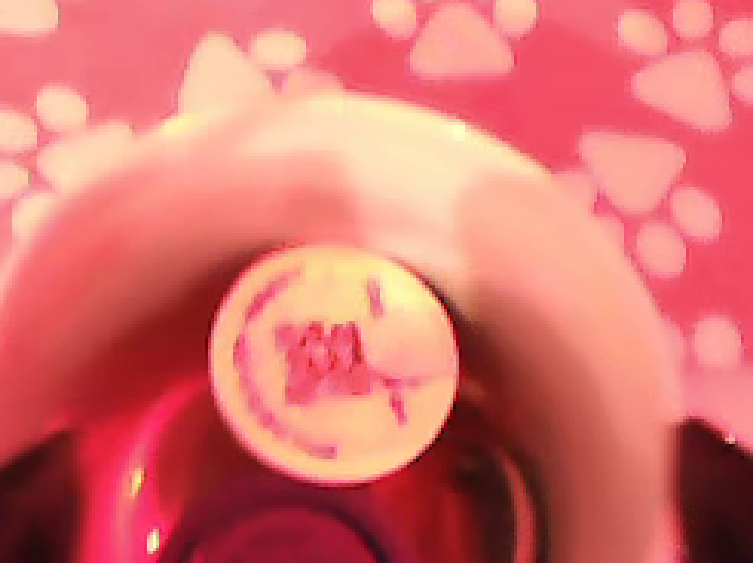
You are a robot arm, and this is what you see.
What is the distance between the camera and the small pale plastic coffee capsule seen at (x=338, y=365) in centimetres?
19.2cm
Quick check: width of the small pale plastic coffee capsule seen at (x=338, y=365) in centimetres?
3.4cm
